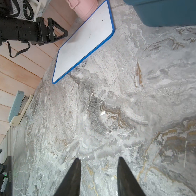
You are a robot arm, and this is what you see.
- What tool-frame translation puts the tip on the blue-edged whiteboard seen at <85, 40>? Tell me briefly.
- It's 0.05 meters left, 0.07 meters up and 0.39 meters forward.
